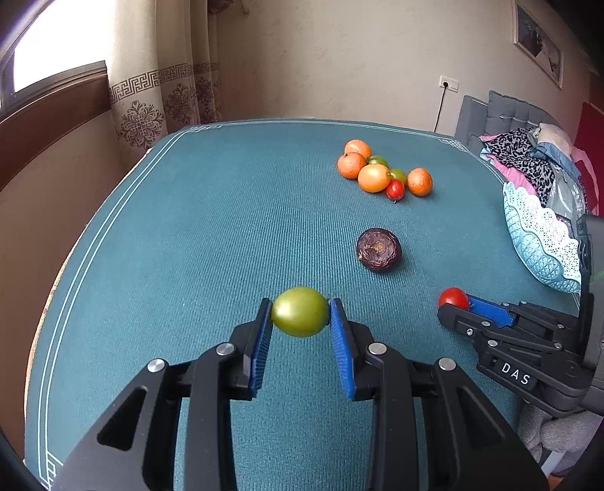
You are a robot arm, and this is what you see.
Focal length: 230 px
Which is nearer to the camera, would you say: the teal tablecloth at (188, 246) or point (220, 382)?
point (220, 382)

I want to know how far the round green tomato at (300, 312) is from the camera. (in millimetres)
108

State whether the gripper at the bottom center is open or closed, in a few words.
Partly open, around a green object

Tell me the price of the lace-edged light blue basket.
Can't tell from the photo.

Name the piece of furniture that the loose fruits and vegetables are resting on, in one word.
Table

